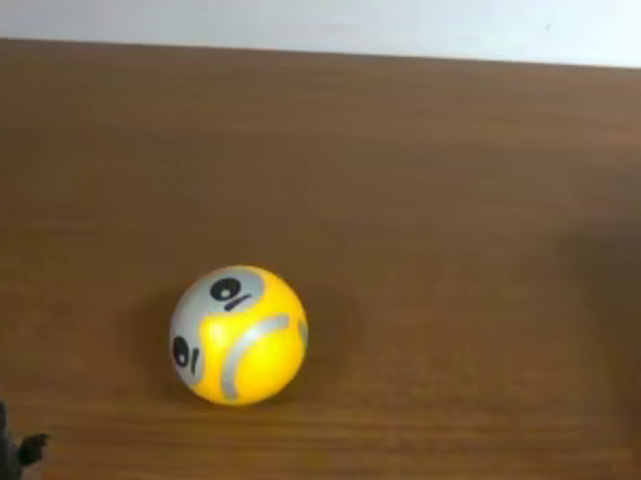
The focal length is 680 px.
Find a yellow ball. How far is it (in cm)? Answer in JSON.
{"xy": [237, 336], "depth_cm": 26.7}
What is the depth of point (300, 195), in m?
0.432
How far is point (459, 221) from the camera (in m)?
0.416
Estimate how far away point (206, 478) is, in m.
0.268
